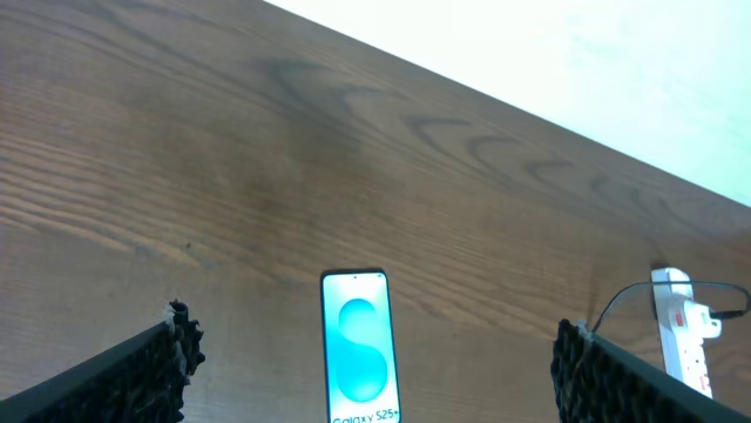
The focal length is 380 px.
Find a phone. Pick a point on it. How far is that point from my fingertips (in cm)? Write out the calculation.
Where the fingertips would meet: pixel (374, 346), depth ≈ 9.5 cm
Phone: pixel (356, 303), depth ≈ 40.6 cm
Ahead = object depth - fingertip depth = 40.6 - 9.5 = 31.1 cm
Right of the fingertips ≈ -2.3 cm
Down from the fingertips ≈ 6.4 cm
Total distance = √(ahead² + right² + down²) = √(31.1² + (-2.3)² + 6.4²) = 31.8 cm
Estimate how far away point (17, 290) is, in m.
0.31
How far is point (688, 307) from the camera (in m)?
0.53
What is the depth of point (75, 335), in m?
0.32
